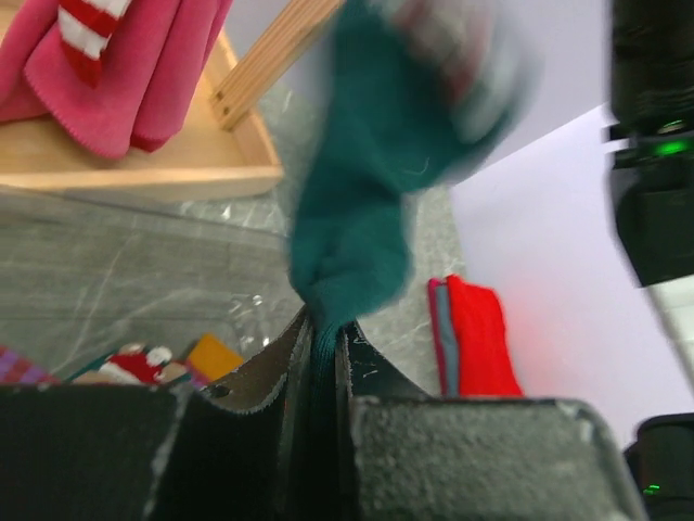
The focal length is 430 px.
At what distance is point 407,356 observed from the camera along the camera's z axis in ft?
2.23

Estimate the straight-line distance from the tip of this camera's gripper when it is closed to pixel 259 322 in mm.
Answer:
367

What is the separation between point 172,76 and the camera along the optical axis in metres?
0.36

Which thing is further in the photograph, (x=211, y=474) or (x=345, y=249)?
(x=345, y=249)

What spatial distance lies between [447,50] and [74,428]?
0.15 m

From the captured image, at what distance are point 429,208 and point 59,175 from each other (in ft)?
2.41

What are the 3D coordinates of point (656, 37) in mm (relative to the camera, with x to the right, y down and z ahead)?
(139, -101, 187)

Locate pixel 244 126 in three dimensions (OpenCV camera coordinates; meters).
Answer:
(-0.133, -0.180, 0.558)

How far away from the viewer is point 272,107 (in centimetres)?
66.7

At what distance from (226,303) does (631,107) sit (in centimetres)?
40.4

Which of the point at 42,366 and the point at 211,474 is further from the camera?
the point at 42,366

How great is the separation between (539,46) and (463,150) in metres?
0.72

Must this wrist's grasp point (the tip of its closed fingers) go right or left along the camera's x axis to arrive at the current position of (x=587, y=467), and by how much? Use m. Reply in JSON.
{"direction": "right", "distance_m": 0.023}

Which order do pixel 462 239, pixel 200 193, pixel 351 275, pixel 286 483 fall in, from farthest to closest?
pixel 462 239
pixel 200 193
pixel 351 275
pixel 286 483

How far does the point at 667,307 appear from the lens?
0.809ft

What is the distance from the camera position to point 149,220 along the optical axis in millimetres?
446

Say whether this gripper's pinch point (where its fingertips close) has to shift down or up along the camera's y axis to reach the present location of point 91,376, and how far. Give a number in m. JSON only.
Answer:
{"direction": "down", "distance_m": 0.069}

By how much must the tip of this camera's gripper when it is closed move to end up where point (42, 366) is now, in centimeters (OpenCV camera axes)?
(-23.5, 6.4, 18.4)

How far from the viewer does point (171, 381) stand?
0.35 metres

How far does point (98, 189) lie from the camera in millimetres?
371

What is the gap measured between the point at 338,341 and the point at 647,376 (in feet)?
2.66

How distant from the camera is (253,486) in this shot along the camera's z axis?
5.3 centimetres

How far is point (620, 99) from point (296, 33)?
1.142ft

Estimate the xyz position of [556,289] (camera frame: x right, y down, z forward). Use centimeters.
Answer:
(42.4, 5.2, 84.6)

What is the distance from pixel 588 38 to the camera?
71.0cm

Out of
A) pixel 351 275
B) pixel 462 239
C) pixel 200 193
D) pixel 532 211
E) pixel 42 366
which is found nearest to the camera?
pixel 351 275

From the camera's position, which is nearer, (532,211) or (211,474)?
(211,474)
